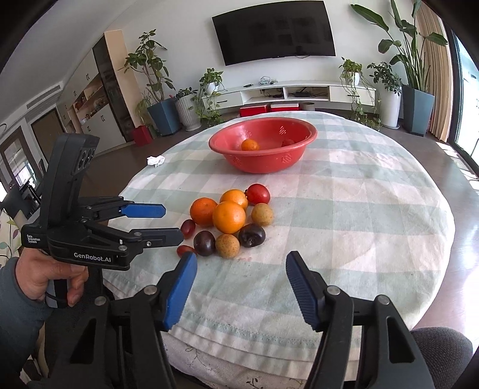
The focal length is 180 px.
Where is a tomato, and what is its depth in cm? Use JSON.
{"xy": [257, 193], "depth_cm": 23.8}
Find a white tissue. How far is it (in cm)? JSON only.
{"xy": [153, 161], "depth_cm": 42.8}
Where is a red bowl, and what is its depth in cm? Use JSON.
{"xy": [268, 131], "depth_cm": 38.3}
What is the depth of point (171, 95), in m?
2.20
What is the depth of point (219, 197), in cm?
28.8
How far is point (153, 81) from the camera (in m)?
2.06
